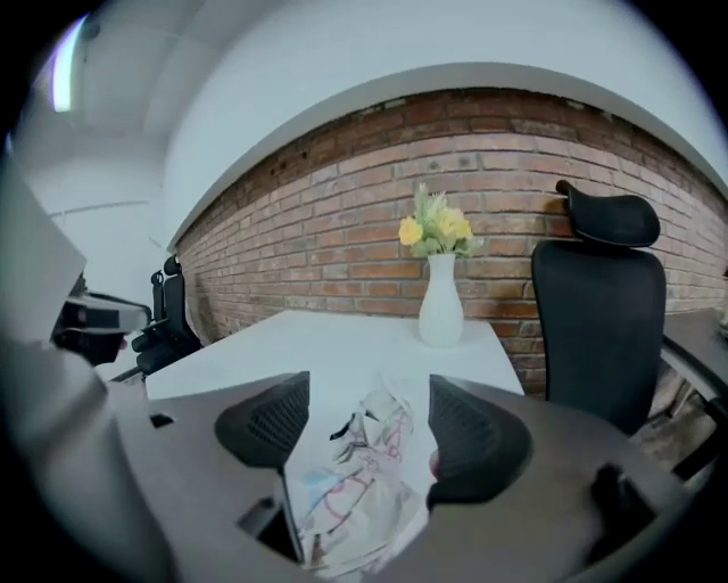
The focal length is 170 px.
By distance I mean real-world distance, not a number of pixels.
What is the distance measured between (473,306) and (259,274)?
0.965m

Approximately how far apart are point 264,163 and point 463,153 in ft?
2.761

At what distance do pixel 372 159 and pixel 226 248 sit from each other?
3.459 ft

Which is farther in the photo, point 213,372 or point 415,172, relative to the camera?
point 415,172

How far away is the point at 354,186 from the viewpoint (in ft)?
1.695

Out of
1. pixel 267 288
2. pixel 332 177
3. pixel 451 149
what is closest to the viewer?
pixel 451 149

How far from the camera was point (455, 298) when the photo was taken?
346 mm

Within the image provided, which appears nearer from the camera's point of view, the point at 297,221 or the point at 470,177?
the point at 470,177

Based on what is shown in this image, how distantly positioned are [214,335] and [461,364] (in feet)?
6.957

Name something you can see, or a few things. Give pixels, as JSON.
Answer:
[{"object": "black chair", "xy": [598, 319]}, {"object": "umbrella", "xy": [360, 478]}]

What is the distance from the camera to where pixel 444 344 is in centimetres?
36.4

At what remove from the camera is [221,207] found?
876 millimetres

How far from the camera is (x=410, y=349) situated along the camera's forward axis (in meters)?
0.386

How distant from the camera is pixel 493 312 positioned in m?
0.446

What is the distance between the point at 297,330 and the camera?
21.58 inches

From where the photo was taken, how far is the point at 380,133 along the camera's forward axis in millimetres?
435

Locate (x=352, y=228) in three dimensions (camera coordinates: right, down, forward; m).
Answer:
(-0.047, -0.213, 0.558)

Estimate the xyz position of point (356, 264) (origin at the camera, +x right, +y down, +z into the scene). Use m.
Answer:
(-0.032, -0.092, 0.584)
